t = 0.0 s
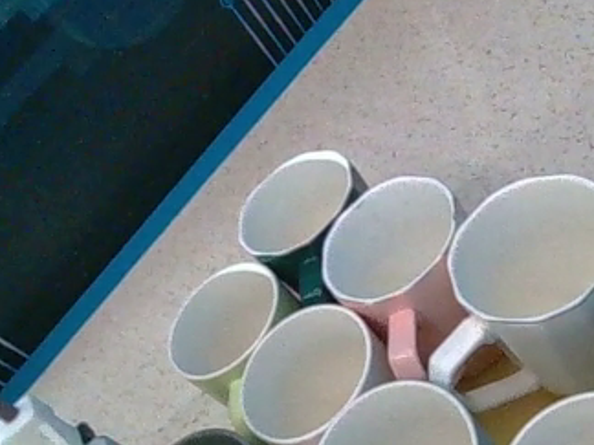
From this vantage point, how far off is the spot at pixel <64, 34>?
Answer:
72.5 cm
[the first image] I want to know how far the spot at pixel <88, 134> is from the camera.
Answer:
76.0 cm
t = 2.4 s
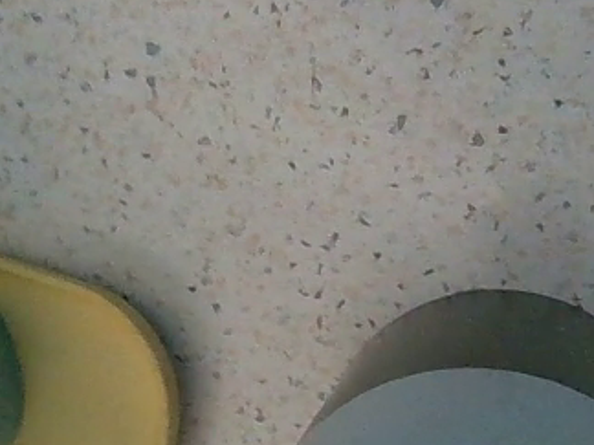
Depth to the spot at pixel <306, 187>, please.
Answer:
19.1 cm
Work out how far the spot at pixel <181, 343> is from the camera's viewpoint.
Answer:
20.1 cm
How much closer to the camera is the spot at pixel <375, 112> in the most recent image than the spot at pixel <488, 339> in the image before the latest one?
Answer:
13.8 cm
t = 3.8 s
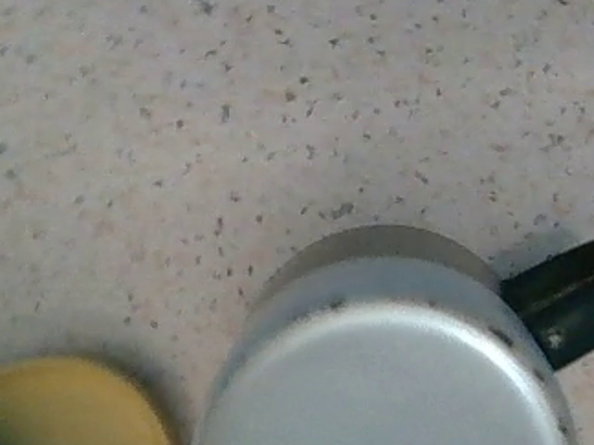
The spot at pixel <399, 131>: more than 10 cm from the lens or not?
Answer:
Yep
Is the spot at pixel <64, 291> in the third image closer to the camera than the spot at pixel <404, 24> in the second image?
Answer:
Nope
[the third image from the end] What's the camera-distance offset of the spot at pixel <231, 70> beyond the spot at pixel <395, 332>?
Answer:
48.4 cm
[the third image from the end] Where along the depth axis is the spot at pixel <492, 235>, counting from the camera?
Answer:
35.3 cm
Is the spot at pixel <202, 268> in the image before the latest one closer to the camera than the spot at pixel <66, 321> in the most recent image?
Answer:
Yep
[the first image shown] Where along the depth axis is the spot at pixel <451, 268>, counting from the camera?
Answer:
34.2 cm
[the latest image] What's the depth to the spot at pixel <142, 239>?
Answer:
22.9 cm
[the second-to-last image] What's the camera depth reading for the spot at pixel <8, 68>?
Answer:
21.9 cm
